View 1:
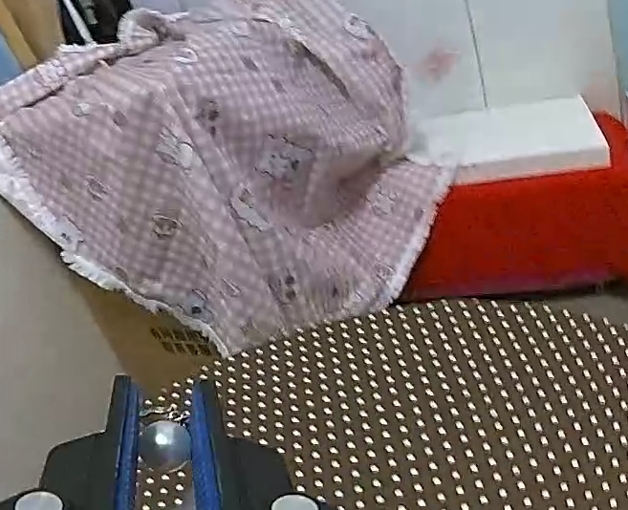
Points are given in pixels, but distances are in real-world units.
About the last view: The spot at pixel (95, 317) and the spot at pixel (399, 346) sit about 96.4 centimeters from each other.
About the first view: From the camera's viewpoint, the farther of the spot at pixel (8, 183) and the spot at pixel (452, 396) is the spot at pixel (8, 183).
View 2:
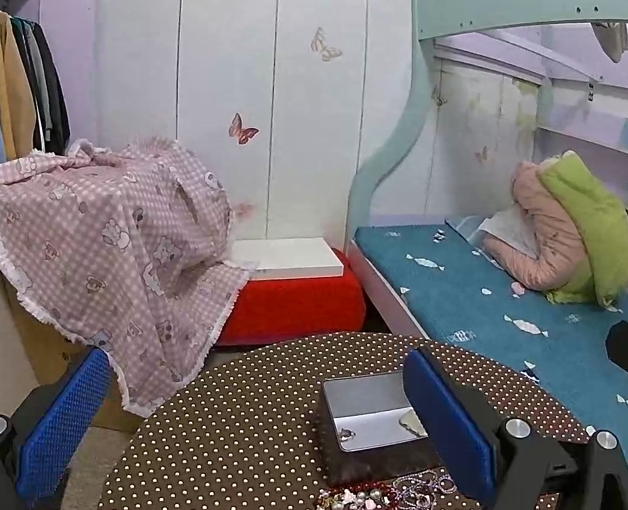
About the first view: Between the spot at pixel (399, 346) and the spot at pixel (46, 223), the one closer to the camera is the spot at pixel (399, 346).
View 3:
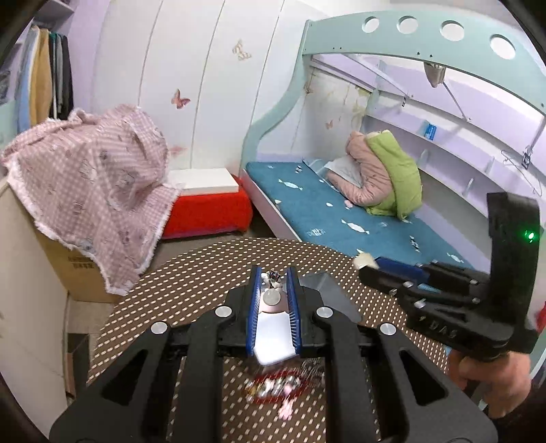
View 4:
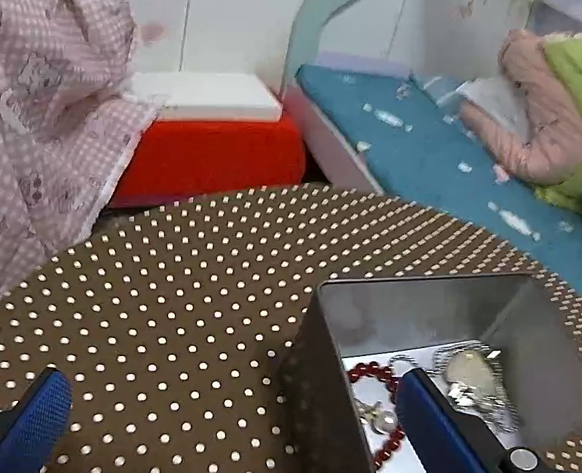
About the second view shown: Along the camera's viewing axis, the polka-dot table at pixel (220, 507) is 27.1 centimeters out.
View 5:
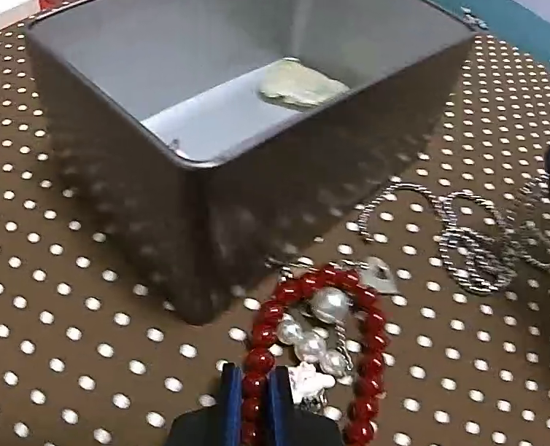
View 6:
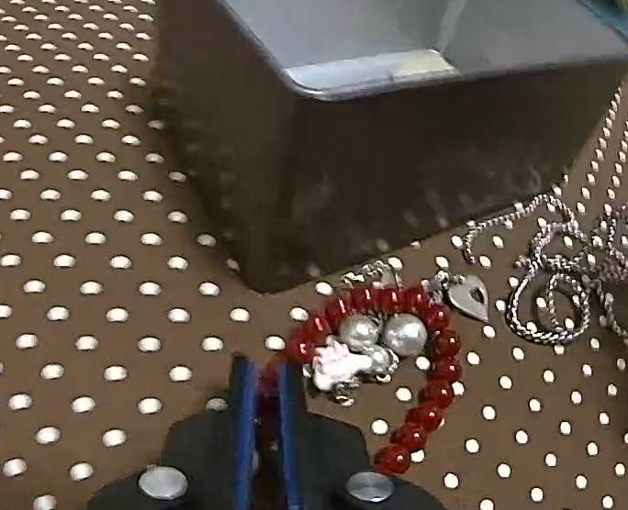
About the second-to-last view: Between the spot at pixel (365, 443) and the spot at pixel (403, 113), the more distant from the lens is the spot at pixel (403, 113).
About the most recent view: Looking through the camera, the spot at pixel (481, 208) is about 18.5 centimeters away.
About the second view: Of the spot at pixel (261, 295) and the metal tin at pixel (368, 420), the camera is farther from the spot at pixel (261, 295).
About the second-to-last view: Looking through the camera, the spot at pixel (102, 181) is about 12.9 centimeters away.
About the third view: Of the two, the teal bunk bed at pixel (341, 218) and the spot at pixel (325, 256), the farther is the teal bunk bed at pixel (341, 218).
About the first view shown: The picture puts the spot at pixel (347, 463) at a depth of 35.9 centimeters.
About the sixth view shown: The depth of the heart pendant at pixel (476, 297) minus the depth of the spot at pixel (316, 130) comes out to 6.0 centimeters.
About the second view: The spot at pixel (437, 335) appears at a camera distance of 103.6 centimeters.
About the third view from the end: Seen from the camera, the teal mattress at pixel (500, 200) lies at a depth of 103.7 centimeters.
